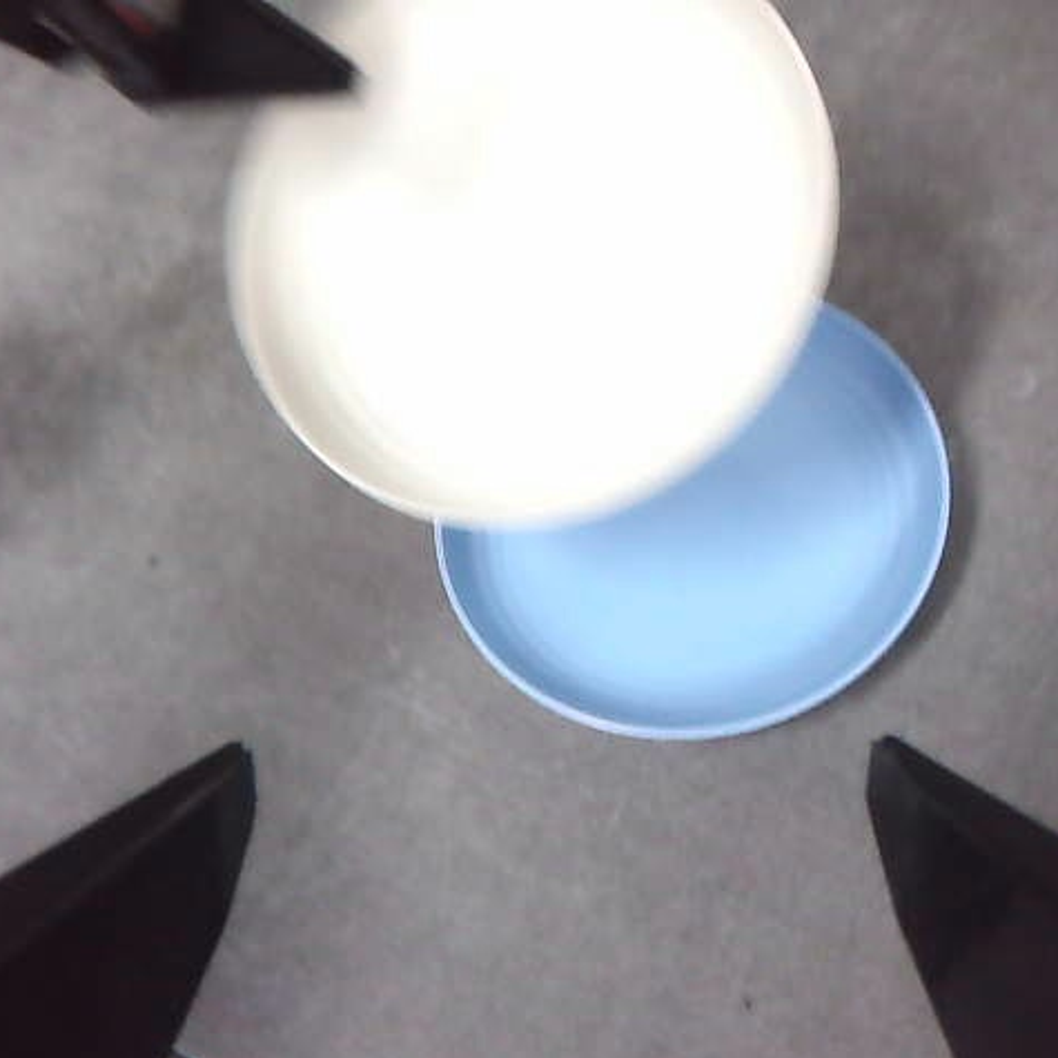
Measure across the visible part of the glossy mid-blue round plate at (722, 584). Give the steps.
Actual span: about 18.7 cm
Edges: (510, 683), (942, 437)
Apparent span = sqrt((942 - 510)^2 + (683 - 437)^2) = 497 px
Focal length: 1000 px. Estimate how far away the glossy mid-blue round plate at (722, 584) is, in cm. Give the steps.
Distance from the camera = focal length * actual span / apparent span = 1000 * 18.7 / 497 = 37.6 cm
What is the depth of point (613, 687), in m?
0.38
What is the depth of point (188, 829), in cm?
10.3
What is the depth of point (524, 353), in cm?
34.0
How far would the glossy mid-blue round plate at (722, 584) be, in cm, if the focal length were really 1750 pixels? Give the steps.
Distance from the camera = focal length * actual span / apparent span = 1750 * 18.7 / 497 = 65.8 cm
